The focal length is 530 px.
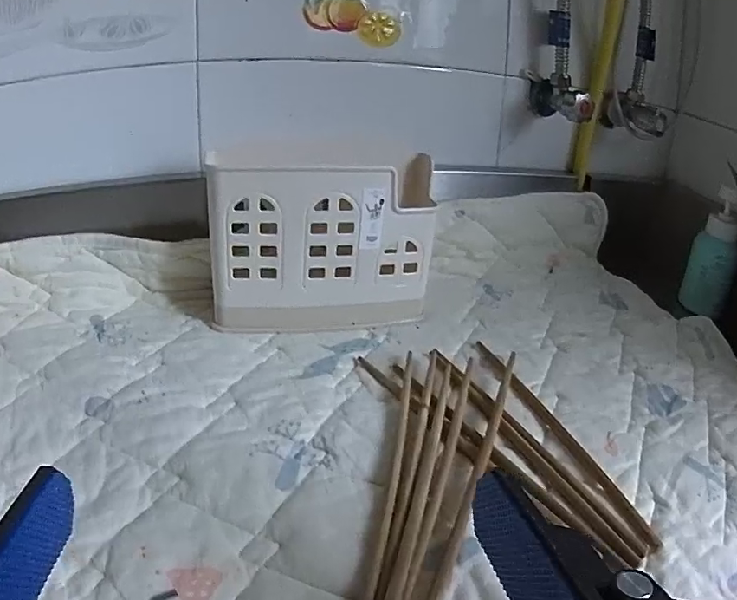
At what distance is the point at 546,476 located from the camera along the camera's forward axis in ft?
1.033

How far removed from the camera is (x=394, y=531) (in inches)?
10.43

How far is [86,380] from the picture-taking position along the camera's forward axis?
0.354 m

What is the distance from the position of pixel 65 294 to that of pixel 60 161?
126 mm

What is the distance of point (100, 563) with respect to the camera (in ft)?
0.725

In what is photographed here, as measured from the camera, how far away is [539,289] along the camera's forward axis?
0.574 meters

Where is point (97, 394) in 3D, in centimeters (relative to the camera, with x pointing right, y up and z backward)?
(-19.1, -6.7, -34.1)

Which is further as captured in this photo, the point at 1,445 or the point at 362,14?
the point at 362,14

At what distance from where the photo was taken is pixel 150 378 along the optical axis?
367mm

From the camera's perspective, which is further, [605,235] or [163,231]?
[605,235]

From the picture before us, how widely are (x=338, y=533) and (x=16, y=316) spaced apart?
35.5 centimetres

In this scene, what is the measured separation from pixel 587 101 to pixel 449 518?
450 mm

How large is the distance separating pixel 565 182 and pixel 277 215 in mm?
381

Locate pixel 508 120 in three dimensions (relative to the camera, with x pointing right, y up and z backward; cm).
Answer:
(16.6, 20.3, -57.6)

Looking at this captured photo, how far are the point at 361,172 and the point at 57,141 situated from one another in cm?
28.0

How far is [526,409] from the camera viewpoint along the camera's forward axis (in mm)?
379

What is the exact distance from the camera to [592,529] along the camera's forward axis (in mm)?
275

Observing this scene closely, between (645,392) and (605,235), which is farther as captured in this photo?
(605,235)

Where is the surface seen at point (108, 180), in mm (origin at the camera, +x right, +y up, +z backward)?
(-238, 115, -447)

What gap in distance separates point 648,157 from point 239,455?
26.60 inches

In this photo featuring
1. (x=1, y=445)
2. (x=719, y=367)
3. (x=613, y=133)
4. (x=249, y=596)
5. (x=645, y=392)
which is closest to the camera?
(x=249, y=596)

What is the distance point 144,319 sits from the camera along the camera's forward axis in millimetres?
439

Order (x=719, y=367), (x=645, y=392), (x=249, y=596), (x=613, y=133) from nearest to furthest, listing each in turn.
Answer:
1. (x=249, y=596)
2. (x=645, y=392)
3. (x=719, y=367)
4. (x=613, y=133)
